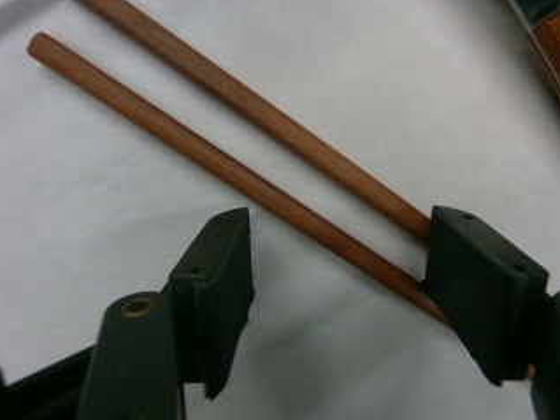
What's the depth to point column 30, row 355 (cm)? No need to be exact.
Relative to the camera, point column 30, row 355 sits at a depth of 11 centimeters.

Give me the range from the camera to point column 538, row 310. (Unit: cm) No need to be exact.
The estimated depth of point column 538, row 310 from the camera is 6 centimeters.

Which of point column 232, row 164 and point column 93, row 394 is at the greater distance from the camera?
When point column 232, row 164 and point column 93, row 394 are compared by camera distance, the farther is point column 232, row 164.

